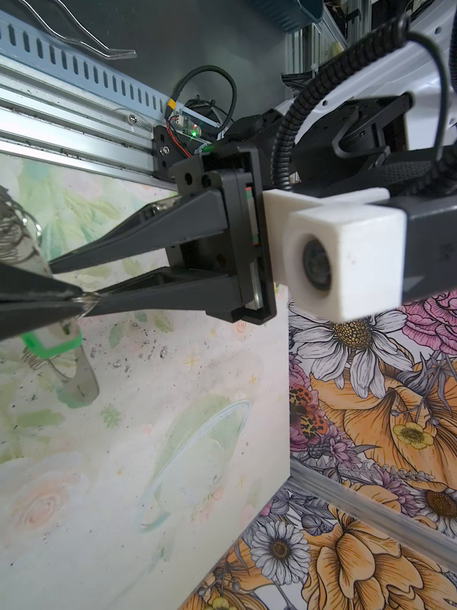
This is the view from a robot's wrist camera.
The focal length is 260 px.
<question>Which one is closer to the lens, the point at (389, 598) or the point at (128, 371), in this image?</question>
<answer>the point at (128, 371)</answer>
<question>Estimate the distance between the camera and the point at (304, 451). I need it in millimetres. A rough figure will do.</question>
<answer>767 millimeters</answer>
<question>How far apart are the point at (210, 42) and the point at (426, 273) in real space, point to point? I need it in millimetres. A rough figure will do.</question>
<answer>551 millimeters</answer>
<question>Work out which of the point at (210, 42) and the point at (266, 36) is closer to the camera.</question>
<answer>the point at (210, 42)</answer>
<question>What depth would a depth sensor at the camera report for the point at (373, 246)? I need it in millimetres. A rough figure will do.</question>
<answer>71 millimeters</answer>
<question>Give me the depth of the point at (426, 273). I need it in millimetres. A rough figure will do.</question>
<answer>78 millimeters</answer>
